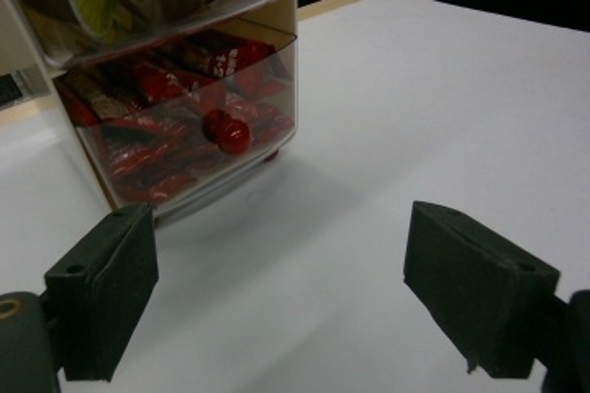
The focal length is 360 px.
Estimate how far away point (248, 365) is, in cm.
14.9
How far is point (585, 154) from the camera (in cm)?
22.3
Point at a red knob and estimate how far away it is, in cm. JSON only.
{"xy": [230, 135], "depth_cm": 16.7}
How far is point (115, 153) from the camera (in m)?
0.158
